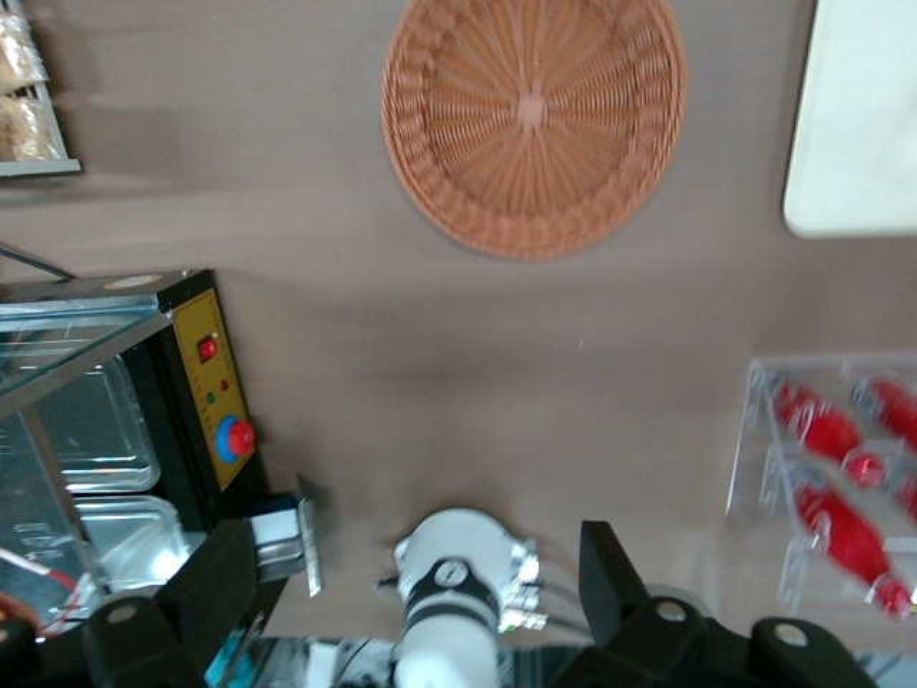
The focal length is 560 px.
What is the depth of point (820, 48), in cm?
54.4
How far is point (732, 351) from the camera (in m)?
0.666
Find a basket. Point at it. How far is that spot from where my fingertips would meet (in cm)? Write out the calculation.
Where the fingertips would meet: pixel (421, 529), depth ≈ 16.3 cm
Basket: pixel (533, 111), depth ≈ 58.1 cm
Forward = object depth − fingertip depth = 58.1 − 16.3 = 41.8 cm
Right of the fingertips ≈ 8.7 cm
Down from the fingertips ≈ -30.4 cm
Straight-line distance = √(forward² + right² + down²) = √(41.8² + 8.7² + (-30.4)²) = 52.4 cm
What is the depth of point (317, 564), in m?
0.759
